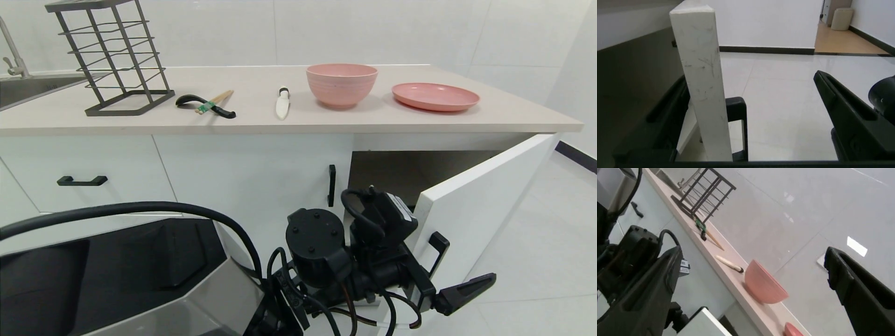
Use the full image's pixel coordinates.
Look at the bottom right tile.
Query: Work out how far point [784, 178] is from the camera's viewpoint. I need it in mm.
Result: 1311 mm
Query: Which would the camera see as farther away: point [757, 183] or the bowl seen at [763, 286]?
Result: Point [757, 183]
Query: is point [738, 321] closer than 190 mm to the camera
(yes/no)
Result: No
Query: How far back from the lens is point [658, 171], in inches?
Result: 60.2 in
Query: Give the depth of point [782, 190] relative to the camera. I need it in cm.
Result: 128.5 cm
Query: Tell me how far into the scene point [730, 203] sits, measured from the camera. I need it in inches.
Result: 56.9 in
